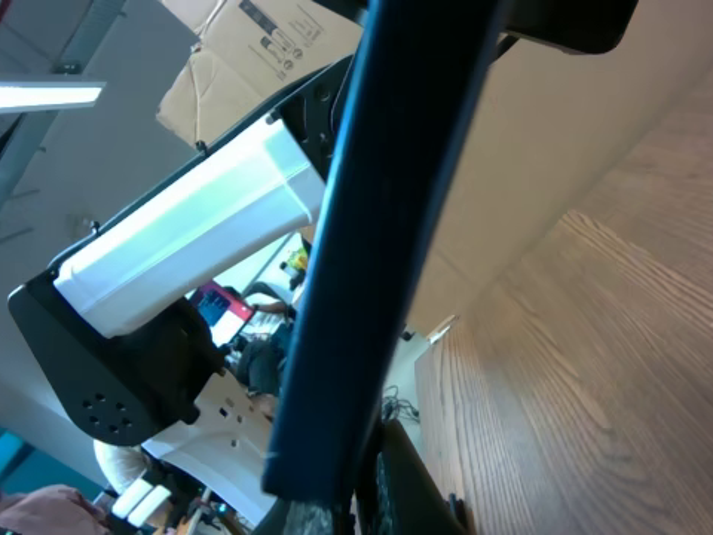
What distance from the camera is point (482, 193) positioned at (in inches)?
33.49

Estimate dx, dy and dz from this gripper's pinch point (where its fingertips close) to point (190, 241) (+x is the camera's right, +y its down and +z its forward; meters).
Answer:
(-0.096, -0.049, 0.178)

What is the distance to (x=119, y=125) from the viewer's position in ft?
11.310

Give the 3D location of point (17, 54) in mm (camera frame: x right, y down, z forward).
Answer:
(-2071, -1304, 2980)

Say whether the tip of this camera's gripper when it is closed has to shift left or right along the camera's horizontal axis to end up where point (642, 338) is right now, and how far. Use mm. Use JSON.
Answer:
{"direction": "right", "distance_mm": 309}

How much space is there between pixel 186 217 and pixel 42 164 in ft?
12.905

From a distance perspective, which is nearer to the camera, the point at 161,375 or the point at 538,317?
the point at 161,375

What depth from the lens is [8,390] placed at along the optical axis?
3814 mm

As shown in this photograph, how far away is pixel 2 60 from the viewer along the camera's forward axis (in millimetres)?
2972

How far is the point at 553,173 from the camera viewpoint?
832mm

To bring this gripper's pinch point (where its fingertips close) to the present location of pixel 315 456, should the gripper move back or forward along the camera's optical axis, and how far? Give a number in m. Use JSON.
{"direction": "back", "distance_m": 0.032}

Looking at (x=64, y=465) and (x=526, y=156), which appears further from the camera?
(x=64, y=465)

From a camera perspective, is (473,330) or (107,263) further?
(473,330)

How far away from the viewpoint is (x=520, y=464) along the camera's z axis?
1.772 ft

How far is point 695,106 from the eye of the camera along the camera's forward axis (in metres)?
0.708

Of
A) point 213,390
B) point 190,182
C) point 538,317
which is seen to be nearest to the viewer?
point 190,182

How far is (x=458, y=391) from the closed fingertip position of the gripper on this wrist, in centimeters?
69.8

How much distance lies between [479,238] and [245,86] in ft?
1.602

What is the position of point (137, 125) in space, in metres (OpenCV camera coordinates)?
(-1.553, -1.010, 3.453)

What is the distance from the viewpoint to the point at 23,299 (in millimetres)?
293

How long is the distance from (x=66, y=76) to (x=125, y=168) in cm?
78.2

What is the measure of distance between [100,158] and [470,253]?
11.164ft

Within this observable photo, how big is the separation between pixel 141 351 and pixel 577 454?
425 mm

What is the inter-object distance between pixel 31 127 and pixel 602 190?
3521 mm

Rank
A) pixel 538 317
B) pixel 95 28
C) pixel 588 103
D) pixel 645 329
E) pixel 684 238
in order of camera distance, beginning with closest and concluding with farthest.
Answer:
pixel 645 329 < pixel 684 238 < pixel 538 317 < pixel 588 103 < pixel 95 28

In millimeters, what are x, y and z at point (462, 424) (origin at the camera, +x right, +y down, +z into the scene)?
(154, 226, 687)

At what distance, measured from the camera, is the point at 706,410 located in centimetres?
39.7
